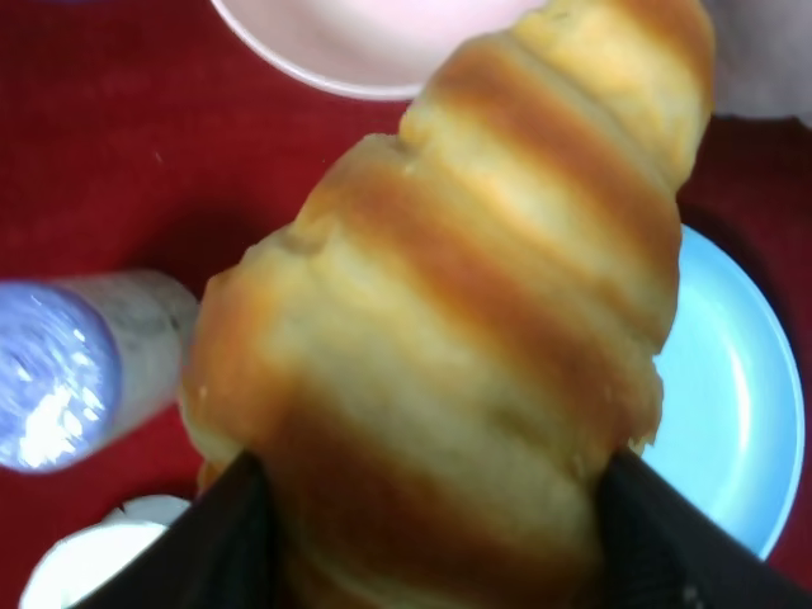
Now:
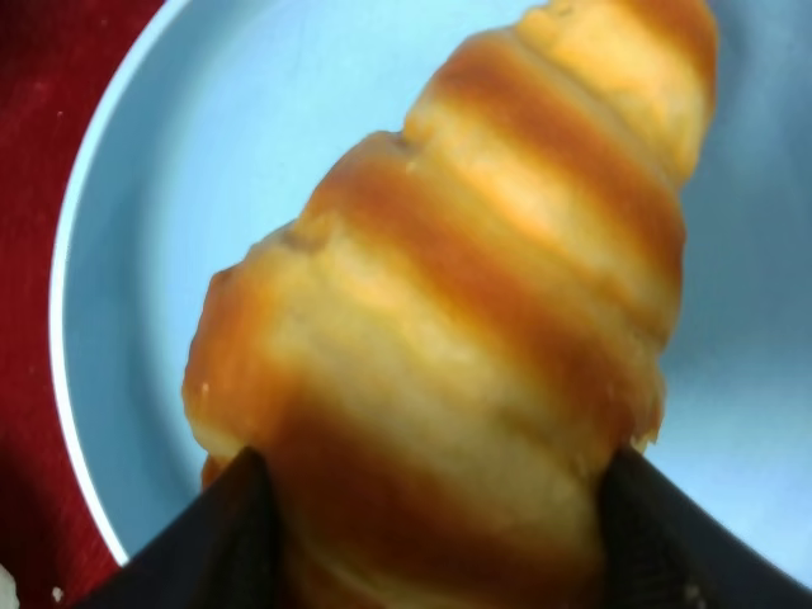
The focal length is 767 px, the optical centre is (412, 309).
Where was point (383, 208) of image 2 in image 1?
moved
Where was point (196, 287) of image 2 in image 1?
hidden
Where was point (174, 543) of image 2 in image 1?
on the gripper
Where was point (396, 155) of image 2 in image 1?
moved
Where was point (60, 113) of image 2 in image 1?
hidden
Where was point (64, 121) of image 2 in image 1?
hidden
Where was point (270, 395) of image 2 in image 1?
moved
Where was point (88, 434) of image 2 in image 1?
hidden
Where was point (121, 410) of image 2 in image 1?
hidden
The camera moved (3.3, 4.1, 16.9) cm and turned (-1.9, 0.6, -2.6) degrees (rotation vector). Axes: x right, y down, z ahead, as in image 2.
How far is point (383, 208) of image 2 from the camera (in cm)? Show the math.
Same point in image 1: it moved, so can't triangulate
Depth by eye ≈ 10.5 cm
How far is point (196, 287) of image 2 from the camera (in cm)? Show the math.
Same point in image 1: hidden, so can't triangulate
Depth by eye ≈ 18.9 cm
